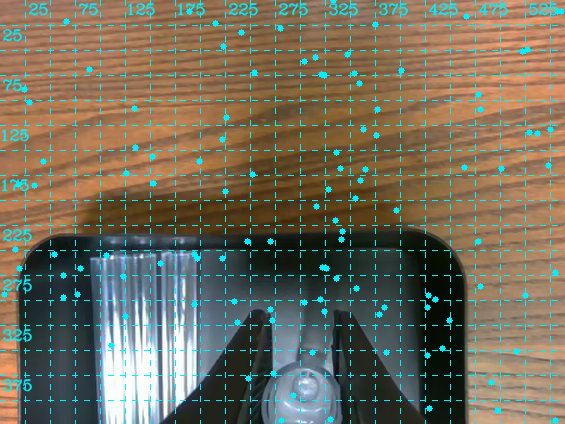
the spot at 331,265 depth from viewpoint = 0.192 m
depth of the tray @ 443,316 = 0.165 m
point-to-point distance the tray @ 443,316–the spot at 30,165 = 0.231 m
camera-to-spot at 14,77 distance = 0.226 m
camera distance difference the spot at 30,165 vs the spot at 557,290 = 0.045 m
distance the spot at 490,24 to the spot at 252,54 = 0.122 m
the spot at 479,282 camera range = 0.183 m
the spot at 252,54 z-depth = 0.206 m
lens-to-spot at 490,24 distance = 0.188 m
